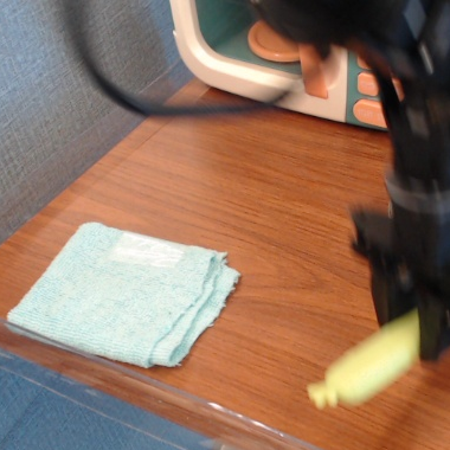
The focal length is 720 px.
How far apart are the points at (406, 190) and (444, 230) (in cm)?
2.5
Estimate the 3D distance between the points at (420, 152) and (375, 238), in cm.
7.3
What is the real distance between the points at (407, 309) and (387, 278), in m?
0.034
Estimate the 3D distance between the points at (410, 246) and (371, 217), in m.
0.041
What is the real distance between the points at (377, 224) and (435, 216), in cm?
5.9
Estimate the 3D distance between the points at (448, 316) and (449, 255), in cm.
2.9
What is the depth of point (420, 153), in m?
0.296
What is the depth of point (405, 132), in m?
0.295
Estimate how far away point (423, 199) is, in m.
0.306
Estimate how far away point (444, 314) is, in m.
0.341
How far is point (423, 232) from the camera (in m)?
0.323
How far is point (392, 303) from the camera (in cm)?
37.4
